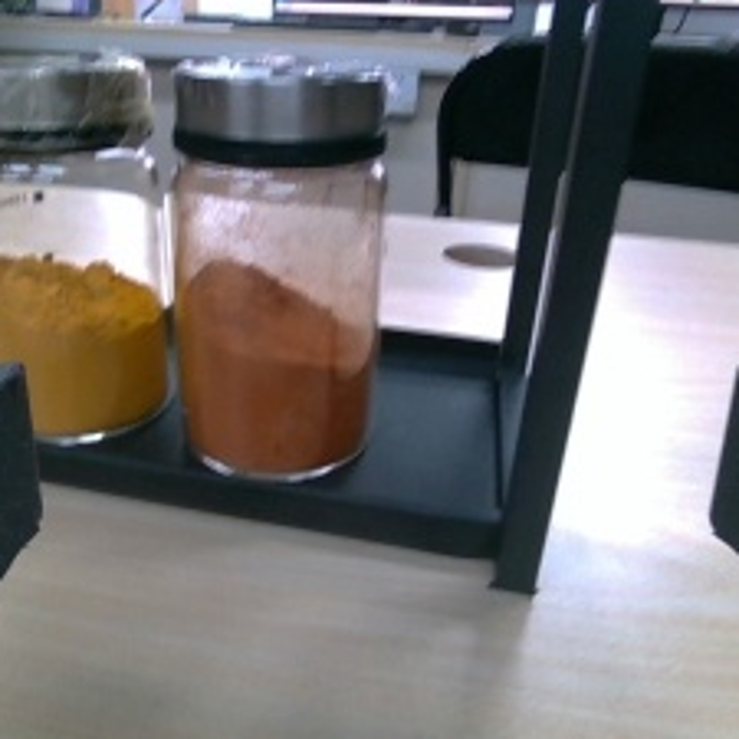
Q1. How far should the jaws open to grab the orange spice jar at (280, 264)? A rough figure will do.
A1. Around 3 in

Q2. Tell me the distance between the camera and the yellow spice jar at (57, 247). A rough figure will do.
A2. Around 9 in

Q3. What is the longest measurement of the orange spice jar at (280, 264)? A rough figure will do.
A3. Around 5 in

